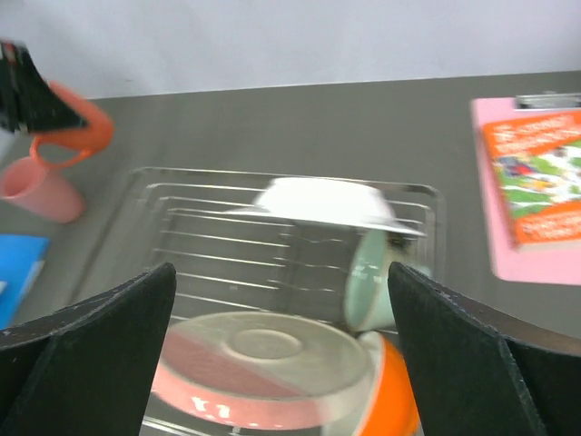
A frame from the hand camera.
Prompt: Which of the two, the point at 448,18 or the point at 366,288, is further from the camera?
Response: the point at 448,18

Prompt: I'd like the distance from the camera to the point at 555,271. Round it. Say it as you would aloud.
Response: forty-two centimetres

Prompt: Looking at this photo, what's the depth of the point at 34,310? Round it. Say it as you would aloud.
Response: fifty-four centimetres

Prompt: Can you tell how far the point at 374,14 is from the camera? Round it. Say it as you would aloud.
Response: fifty-four centimetres

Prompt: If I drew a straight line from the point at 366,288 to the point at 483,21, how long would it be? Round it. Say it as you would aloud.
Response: forty-four centimetres

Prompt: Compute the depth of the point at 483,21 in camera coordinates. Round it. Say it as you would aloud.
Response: fifty-two centimetres

